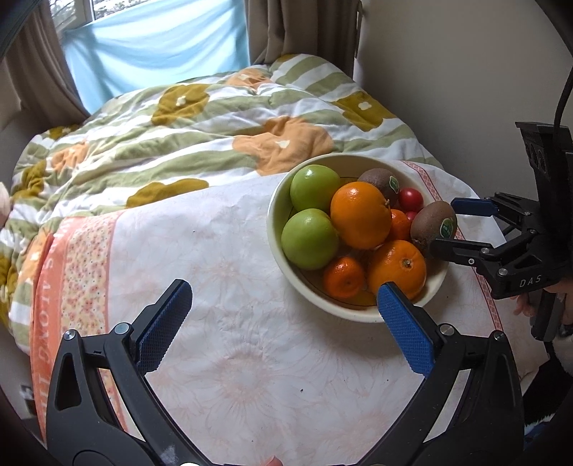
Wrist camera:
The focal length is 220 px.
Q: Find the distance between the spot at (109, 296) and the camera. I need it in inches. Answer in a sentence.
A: The range from the camera to the spot at (109, 296) is 7.3 inches.
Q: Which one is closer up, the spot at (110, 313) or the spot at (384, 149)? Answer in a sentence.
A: Of the spot at (110, 313) and the spot at (384, 149), the camera is closer to the spot at (110, 313).
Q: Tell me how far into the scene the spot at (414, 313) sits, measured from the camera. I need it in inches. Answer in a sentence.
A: From where the picture was taken, the spot at (414, 313) is about 3.0 inches away.
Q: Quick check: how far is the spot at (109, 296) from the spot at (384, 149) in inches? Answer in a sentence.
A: The real-world distance between the spot at (109, 296) and the spot at (384, 149) is approximately 26.7 inches.
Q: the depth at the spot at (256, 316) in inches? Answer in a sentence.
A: The range from the camera to the spot at (256, 316) is 7.4 inches.
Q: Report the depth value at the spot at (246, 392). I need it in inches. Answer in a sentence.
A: In this image, the depth of the spot at (246, 392) is roughly 5.8 inches.
